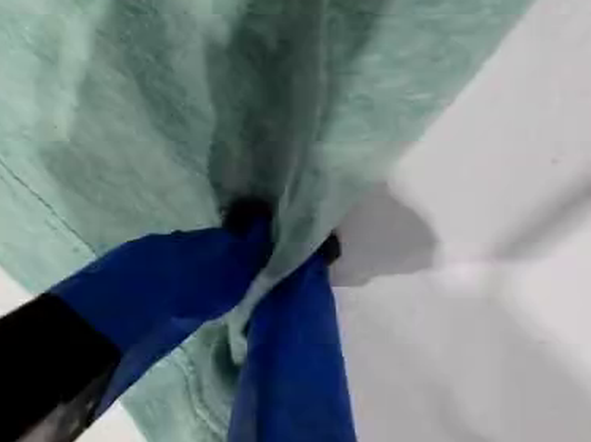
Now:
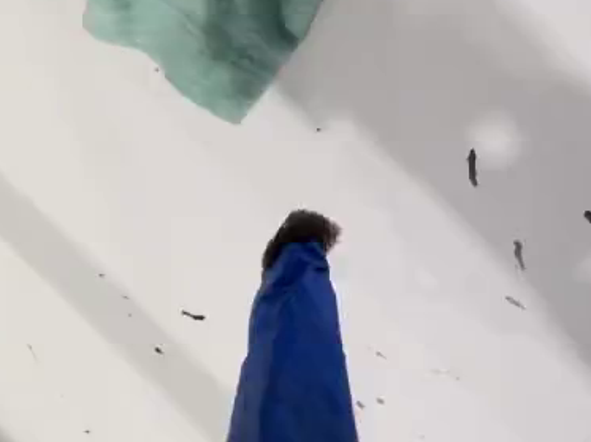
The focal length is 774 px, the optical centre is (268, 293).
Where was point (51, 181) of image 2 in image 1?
out of view
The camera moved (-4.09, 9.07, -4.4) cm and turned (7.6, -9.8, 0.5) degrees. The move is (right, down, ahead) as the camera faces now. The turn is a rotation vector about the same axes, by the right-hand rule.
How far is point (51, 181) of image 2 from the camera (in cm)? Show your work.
Match in image 1: out of view, so can't triangulate
Estimated depth ≈ 29.9 cm
